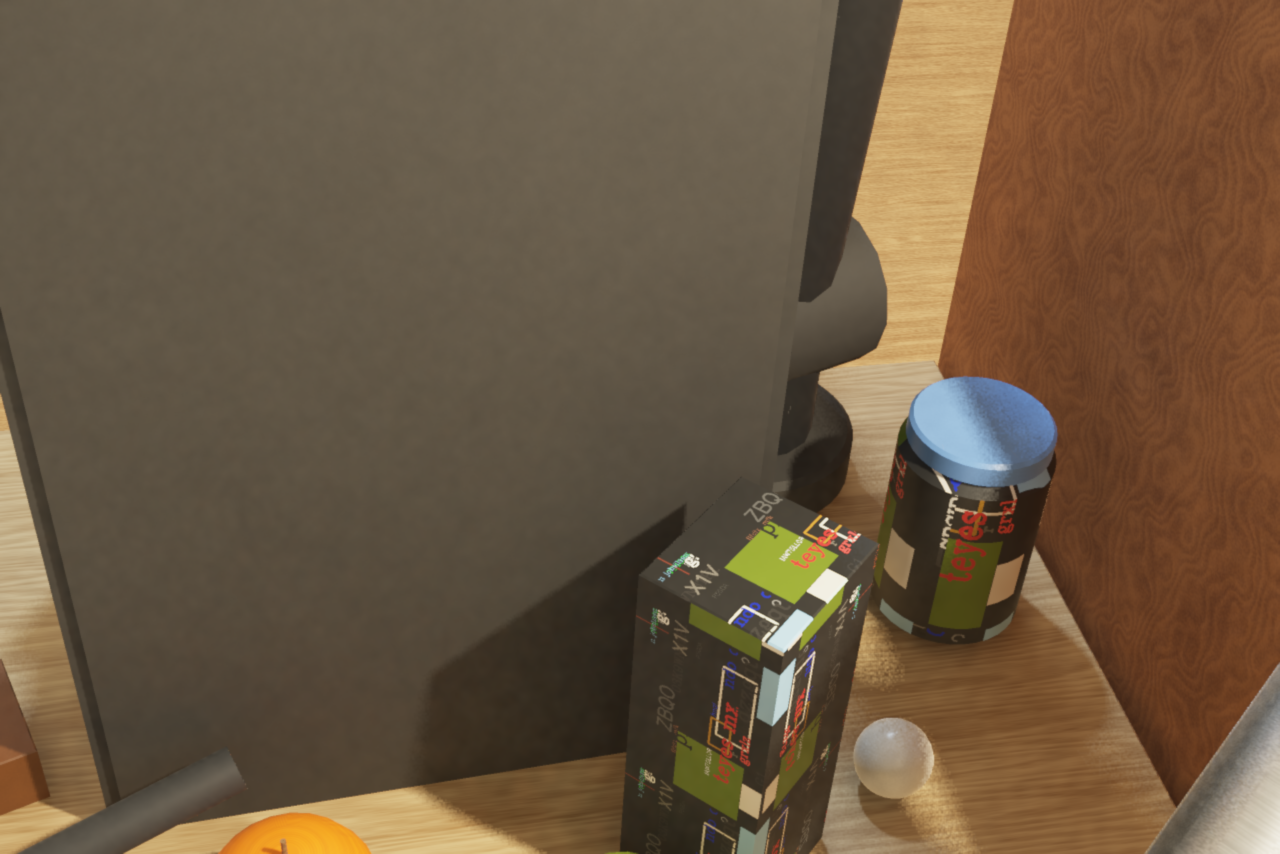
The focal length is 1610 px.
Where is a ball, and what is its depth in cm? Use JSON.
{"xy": [893, 758], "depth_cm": 79.1}
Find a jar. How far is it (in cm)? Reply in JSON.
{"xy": [963, 509], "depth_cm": 83.1}
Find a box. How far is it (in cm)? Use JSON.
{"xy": [743, 678], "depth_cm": 64.1}
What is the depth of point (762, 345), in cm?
68.0
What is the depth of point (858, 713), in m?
0.858
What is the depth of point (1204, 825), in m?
0.409
